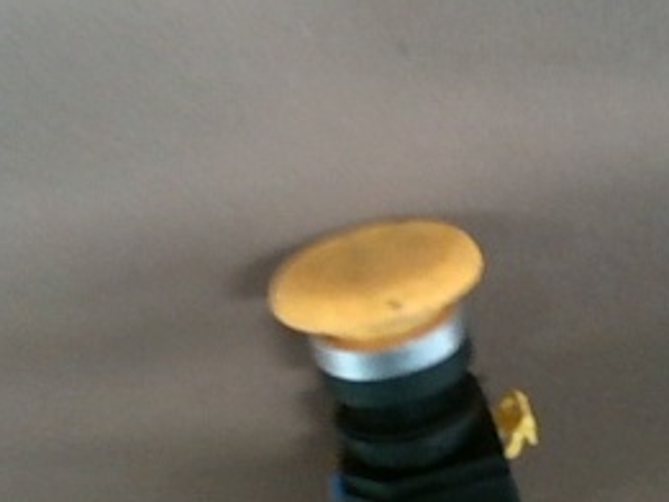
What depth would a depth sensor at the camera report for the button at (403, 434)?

Close to 177 mm.

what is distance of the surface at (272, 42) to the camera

Depth: 184 mm.

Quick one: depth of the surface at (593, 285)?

About 200 mm from the camera.

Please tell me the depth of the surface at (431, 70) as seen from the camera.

Around 186 mm.

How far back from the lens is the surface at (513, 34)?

It's about 185 mm away.

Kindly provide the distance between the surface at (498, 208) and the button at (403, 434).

About 49 mm, straight-line.

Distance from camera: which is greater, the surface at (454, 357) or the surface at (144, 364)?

The surface at (144, 364) lies farther out.

